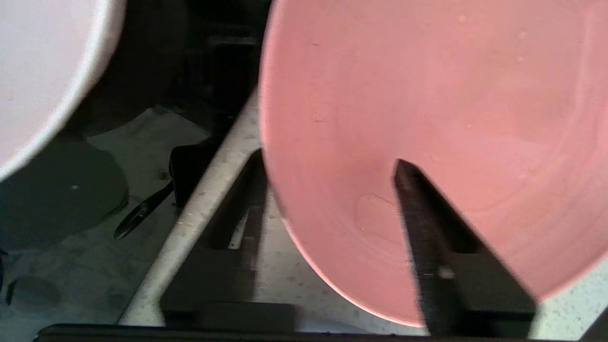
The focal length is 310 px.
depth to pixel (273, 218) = 0.141 m
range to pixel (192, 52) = 0.110 m
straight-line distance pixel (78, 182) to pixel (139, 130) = 0.029 m
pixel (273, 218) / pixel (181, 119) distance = 0.058 m
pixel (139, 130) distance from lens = 0.113 m
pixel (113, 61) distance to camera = 0.103 m
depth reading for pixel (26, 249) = 0.112 m
